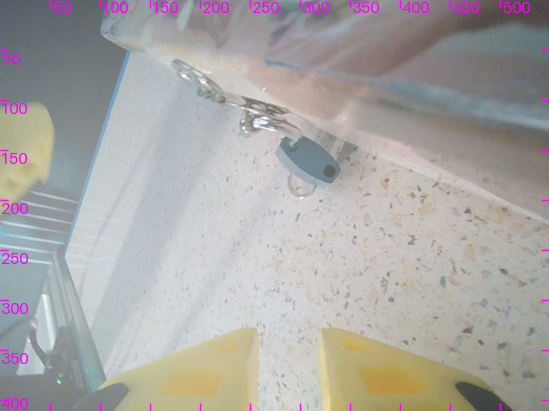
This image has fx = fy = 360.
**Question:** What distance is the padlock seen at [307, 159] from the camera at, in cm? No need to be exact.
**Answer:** 14 cm.

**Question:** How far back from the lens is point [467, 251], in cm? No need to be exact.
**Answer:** 11 cm.

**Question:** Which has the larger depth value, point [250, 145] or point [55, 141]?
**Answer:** Point [55, 141].

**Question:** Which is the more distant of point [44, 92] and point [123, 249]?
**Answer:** Point [44, 92].

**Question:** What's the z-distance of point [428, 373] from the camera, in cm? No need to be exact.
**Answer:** 7 cm.

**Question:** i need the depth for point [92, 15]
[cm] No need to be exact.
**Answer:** 56 cm.

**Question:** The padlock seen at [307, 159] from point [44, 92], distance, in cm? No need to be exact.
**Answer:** 56 cm.

